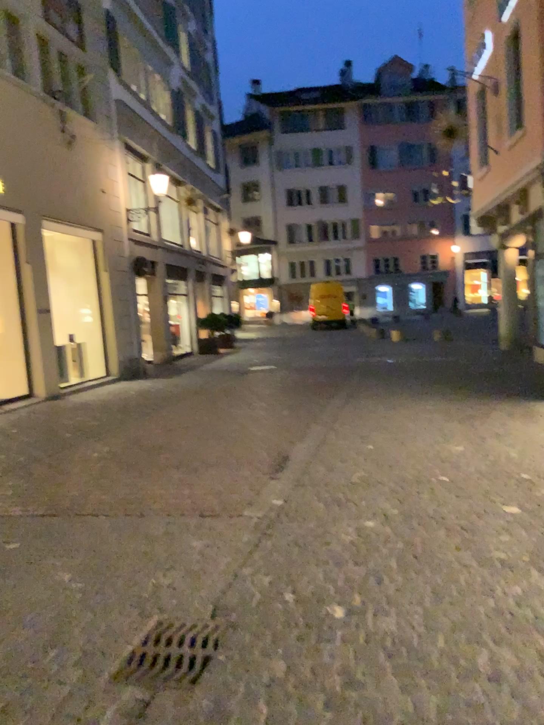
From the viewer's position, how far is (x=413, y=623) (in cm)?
247

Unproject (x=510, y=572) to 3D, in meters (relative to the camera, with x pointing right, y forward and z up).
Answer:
(1.16, 2.87, -1.05)

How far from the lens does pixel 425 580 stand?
285 cm

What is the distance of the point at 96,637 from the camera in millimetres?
2584

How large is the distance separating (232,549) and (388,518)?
994mm

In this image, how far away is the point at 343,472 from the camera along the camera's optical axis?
15.2 ft

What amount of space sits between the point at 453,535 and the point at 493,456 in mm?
1475

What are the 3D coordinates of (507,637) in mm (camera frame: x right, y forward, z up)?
(920, 2309, -1101)

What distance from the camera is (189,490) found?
4.60 meters

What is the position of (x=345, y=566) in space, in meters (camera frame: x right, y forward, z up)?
(0.39, 3.11, -1.11)

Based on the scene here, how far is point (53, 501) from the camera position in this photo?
458cm

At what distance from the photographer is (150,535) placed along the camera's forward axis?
3775 millimetres

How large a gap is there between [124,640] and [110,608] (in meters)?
0.30

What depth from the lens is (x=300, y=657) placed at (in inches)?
91.7

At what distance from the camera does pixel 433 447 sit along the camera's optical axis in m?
4.98

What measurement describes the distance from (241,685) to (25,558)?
188 centimetres
